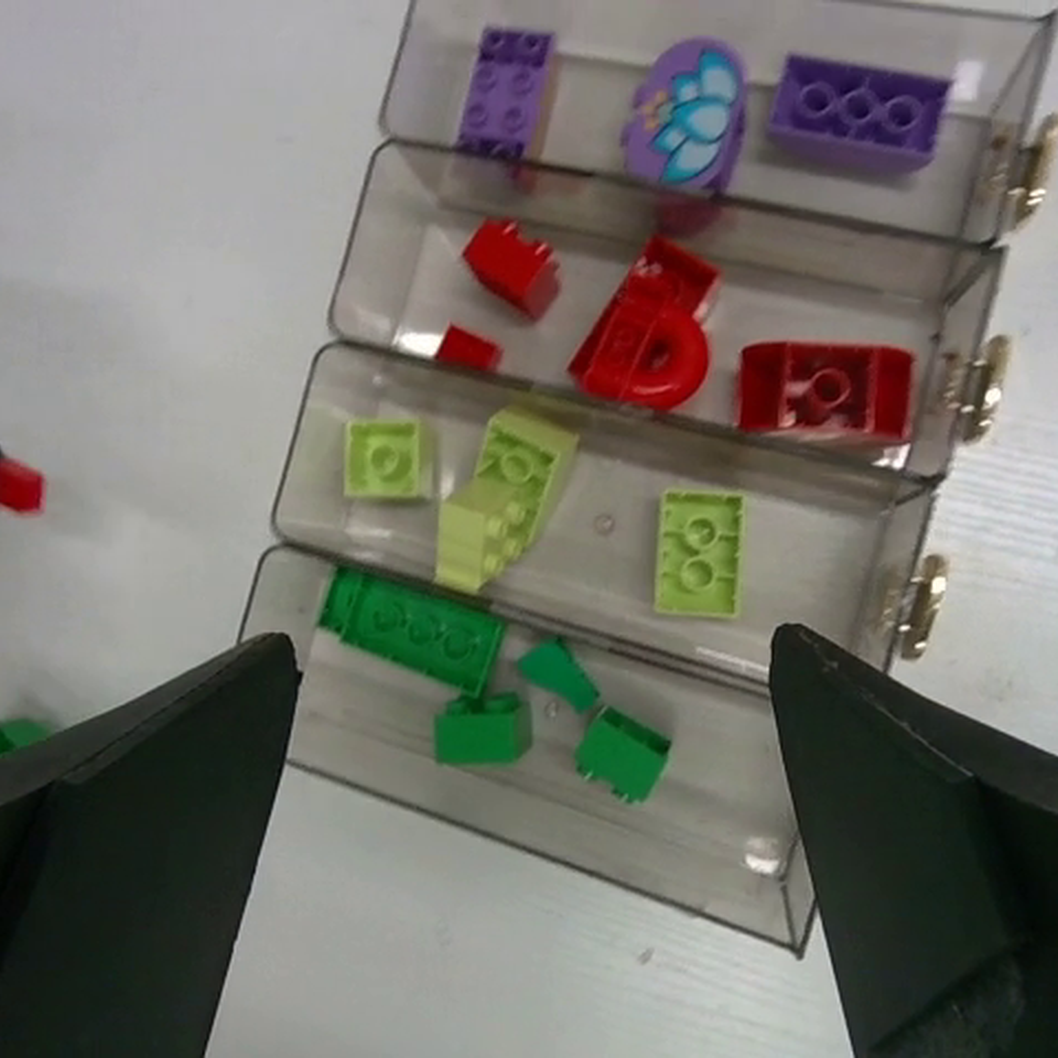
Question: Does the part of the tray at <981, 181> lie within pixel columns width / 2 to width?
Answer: yes

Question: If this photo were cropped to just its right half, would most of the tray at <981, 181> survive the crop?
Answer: yes

